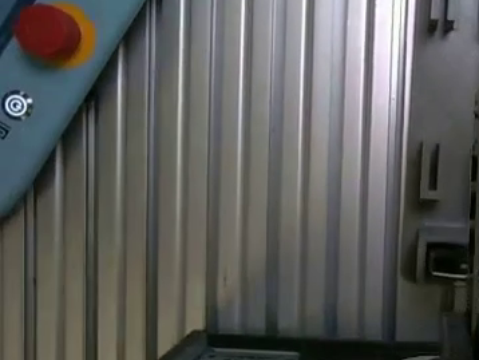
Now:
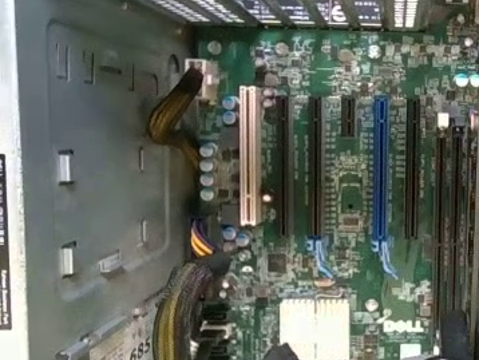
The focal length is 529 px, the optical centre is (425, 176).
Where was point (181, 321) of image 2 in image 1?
out of view
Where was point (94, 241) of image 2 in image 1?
out of view
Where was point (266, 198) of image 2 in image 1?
out of view
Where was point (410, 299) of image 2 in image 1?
out of view
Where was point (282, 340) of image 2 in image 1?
out of view
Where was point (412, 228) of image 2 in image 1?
out of view
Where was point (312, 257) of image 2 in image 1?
out of view
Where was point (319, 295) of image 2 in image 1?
out of view
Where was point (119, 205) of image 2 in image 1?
out of view
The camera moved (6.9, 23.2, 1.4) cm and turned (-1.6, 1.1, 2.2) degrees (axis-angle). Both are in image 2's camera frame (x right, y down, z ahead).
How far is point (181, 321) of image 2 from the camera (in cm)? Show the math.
Match in image 1: out of view, so can't triangulate
Estimated depth ~ 26.5 cm
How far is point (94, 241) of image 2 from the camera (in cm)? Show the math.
Match in image 1: out of view, so can't triangulate
Estimated depth ~ 23.8 cm
